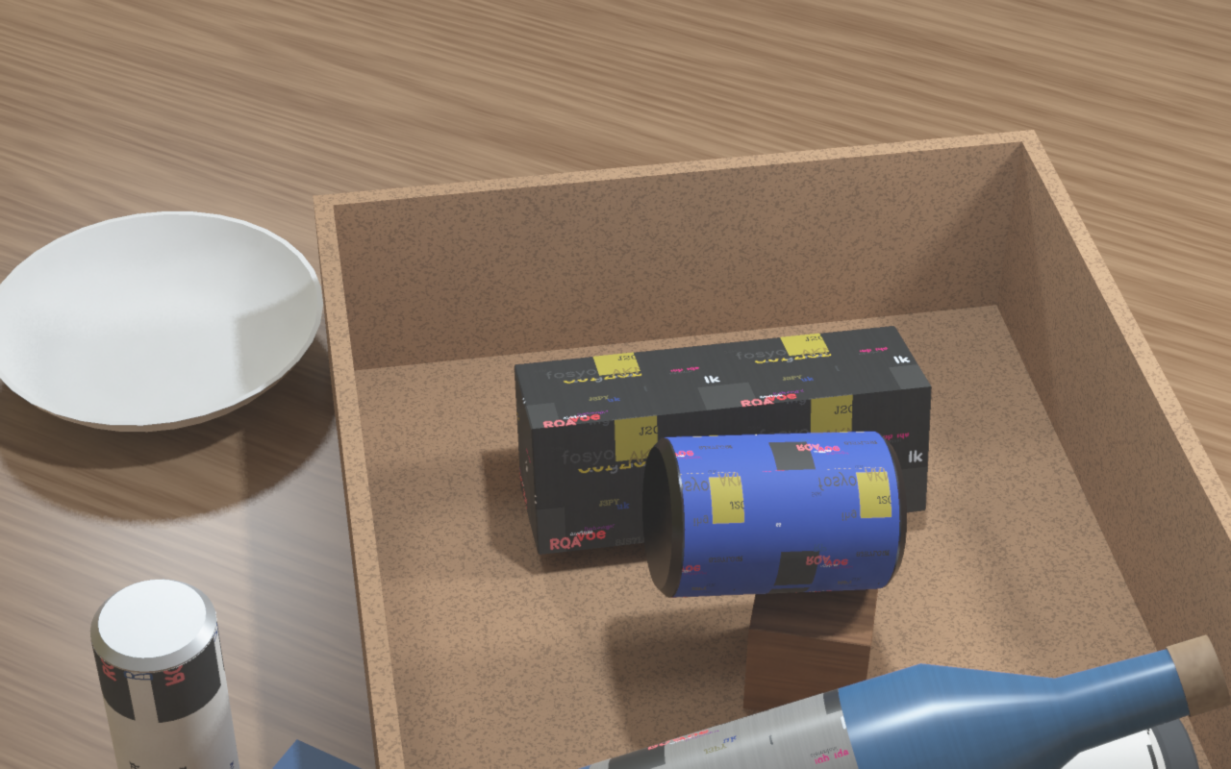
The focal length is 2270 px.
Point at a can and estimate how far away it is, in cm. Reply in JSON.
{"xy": [773, 513], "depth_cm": 102.4}
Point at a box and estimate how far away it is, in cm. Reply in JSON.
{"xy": [701, 393], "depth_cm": 114.8}
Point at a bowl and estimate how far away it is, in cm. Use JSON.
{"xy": [156, 320], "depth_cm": 131.5}
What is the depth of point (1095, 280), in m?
1.166
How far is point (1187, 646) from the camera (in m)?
0.931
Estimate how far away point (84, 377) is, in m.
1.277
